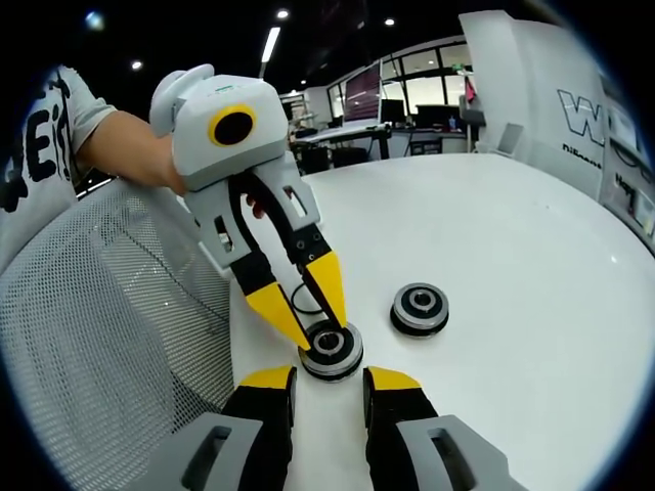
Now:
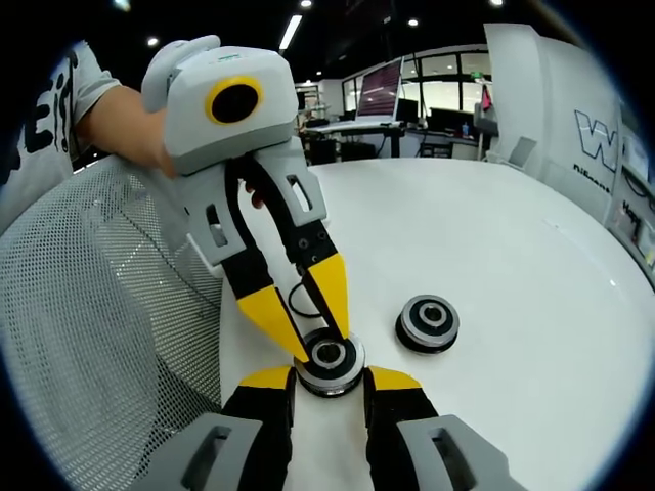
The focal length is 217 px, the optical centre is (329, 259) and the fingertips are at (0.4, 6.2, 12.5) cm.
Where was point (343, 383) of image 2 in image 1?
[342, 367]
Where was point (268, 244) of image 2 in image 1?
[270, 248]
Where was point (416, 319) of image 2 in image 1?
[407, 305]
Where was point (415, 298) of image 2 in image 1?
[405, 287]
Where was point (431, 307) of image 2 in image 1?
[420, 293]
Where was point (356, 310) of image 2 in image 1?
[352, 301]
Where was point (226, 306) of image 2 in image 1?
[235, 305]
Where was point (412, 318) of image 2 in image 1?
[404, 305]
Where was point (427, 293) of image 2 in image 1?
[416, 281]
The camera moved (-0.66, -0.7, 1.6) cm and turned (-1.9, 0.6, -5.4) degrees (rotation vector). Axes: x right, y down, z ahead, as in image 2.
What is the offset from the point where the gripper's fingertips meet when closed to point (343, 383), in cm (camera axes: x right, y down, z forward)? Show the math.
Match in image 1: (342, 367)
Lens distortion: too large to triangulate
Estimated depth ≈ 10.3 cm
Right of the camera ≈ 0.7 cm
Down from the camera ≈ 6.7 cm
Offset = (right, down, depth) - fingertips = (0.7, 6.7, 10.3) - (0.4, 6.2, 12.5) = (0.3, 0.5, -2.2) cm
Between the fingers? yes
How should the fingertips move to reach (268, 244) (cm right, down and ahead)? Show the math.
Match in image 1: (270, 248)
Lens distortion: small
Corrected for the turn = (270, 248) rotated by (1.9, -0.6, 5.4) degrees = (269, 235)
Shift in y = 235 - 244 = -9 px, too small to triangulate
Estimated depth ≈ 24.6 cm
Right of the camera ≈ -7.2 cm
Down from the camera ≈ -1.7 cm
Offset = (right, down, depth) - fingertips = (-7.2, -1.7, 24.6) - (0.4, 6.2, 12.5) = (-7.6, -7.9, 12.1) cm
Between the fingers? no
